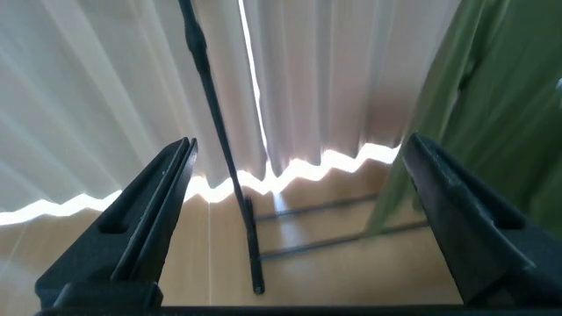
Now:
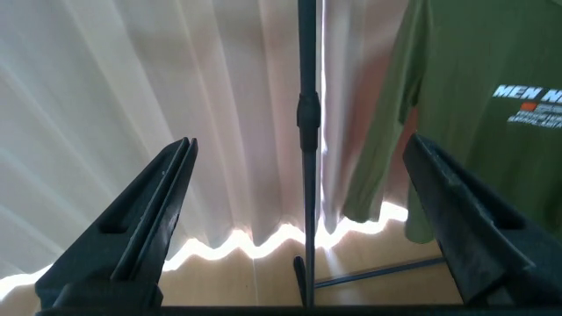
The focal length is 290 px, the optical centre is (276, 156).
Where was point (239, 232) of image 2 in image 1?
[198, 178]
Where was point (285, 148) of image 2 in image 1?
[228, 96]
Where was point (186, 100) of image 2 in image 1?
[131, 47]
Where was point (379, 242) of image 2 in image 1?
[322, 188]
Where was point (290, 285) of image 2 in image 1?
[239, 220]
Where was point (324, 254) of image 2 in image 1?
[273, 198]
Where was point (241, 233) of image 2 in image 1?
[199, 179]
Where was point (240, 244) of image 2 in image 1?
[198, 190]
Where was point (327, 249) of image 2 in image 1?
[276, 194]
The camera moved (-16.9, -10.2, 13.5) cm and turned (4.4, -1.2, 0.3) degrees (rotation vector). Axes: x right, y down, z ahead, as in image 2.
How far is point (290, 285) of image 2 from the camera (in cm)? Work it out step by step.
Same point in image 1: (239, 220)
Lens distortion: small
Without the rotation = (239, 220) rotated by (-4.4, 1.2, -0.3) degrees = (245, 244)
Shift in x = 245 − 290 = -45 px
Pixels from centre = 245 − 276 = -31 px
Depth = (focal length × move right − pixels from centre × move ahead) / shift = (290 × (-16.9) − (-31) × 13.5) / (-45) = (-4901 − (-418.5)) / (-45) = -4482.5 / (-45) = 99.6 cm
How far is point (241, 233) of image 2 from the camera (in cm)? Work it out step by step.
Same point in image 1: (199, 179)
Lens distortion: small
Without the rotation = (199, 179) rotated by (-4.4, 1.2, -0.3) degrees = (205, 202)
Shift in x = 205 − 241 = -36 px
Pixels from centre = 205 − 276 = -71 px
Depth = (focal length × move right − pixels from centre × move ahead) / shift = (290 × (-16.9) − (-71) × 13.5) / (-36) = (-4901 − (-958.5)) / (-36) = -3942.5 / (-36) = 109.5 cm
